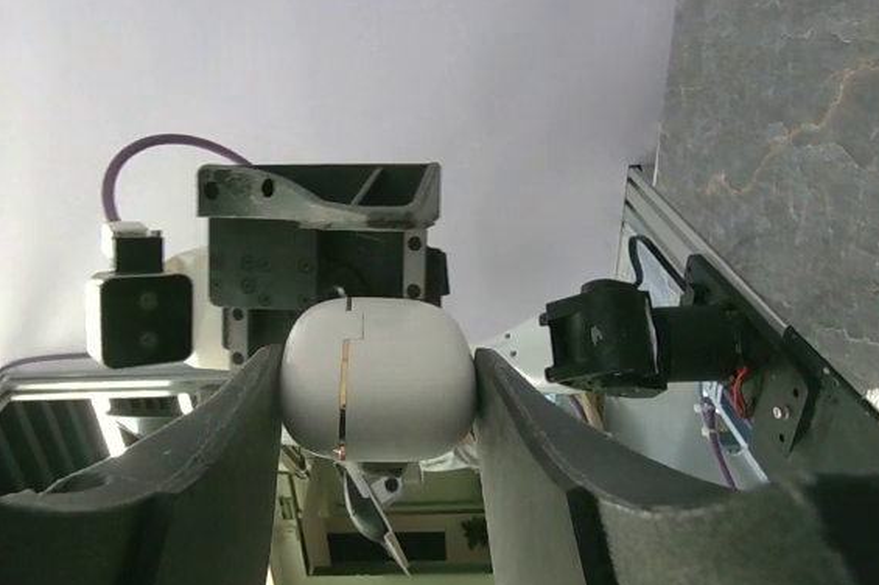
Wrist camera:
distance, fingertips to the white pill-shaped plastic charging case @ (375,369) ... 2.3cm
